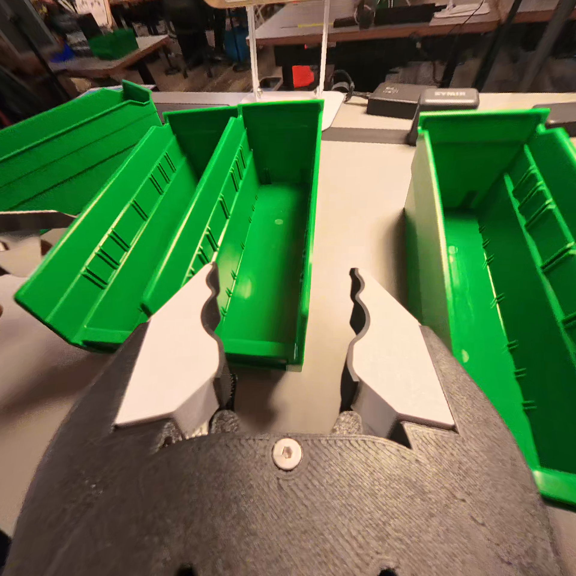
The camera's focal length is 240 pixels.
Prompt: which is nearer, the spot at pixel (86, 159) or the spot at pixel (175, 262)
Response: the spot at pixel (175, 262)

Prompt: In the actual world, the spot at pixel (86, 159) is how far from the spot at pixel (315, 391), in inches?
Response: 17.7 in

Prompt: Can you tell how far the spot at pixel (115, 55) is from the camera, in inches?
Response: 72.1 in

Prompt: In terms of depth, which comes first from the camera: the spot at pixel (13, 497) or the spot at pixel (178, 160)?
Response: the spot at pixel (13, 497)

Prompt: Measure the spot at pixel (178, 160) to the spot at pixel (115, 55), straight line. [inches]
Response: 97.3 in

